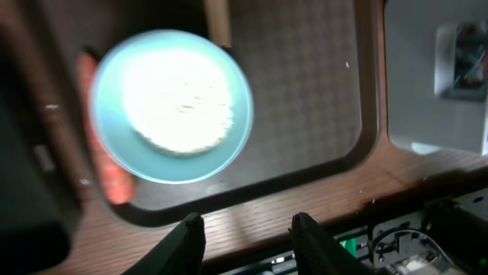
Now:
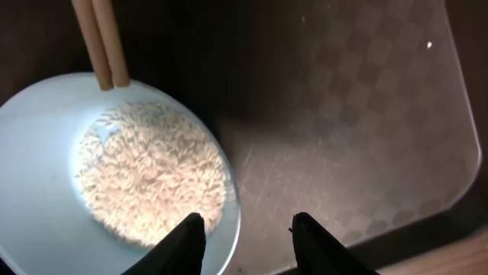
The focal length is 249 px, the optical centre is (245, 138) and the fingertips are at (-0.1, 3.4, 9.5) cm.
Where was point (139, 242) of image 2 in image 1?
[167, 148]
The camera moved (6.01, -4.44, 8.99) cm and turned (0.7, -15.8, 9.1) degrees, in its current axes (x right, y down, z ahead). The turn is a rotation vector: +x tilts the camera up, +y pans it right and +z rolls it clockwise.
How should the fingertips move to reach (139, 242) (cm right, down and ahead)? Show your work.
Same point in image 1: (167, 148)
Lens distortion: small
Corrected for the turn = (167, 148) rotated by (-0.7, 15.8, -9.1) degrees = (240, 157)
Shift in x = 240 - 139 = 101 px
Pixels from centre = 240 - 245 = -5 px
Depth = (focal length * move right - pixels from centre * move ahead) / shift = (249 * 6.01 - (-5) * 8.99) / 101 = (1496.49 - (-44.95)) / 101 = 1541.44 / 101 = 15.3 cm
Right of the camera = (x - centre x) * depth / focal length = (139 - 245) * 15.3 / 249 = -6.5 cm
Down from the camera = (y - centre y) * depth / focal length = (242 - 138) * 15.3 / 249 = 6.4 cm
From the fingertips = (right, down, depth) - fingertips = (-6.5, 6.4, 15.3) - (-0.1, 3.4, 9.5) = (-6.4, 3.0, 5.8) cm
Is that point where the fingertips would close? no
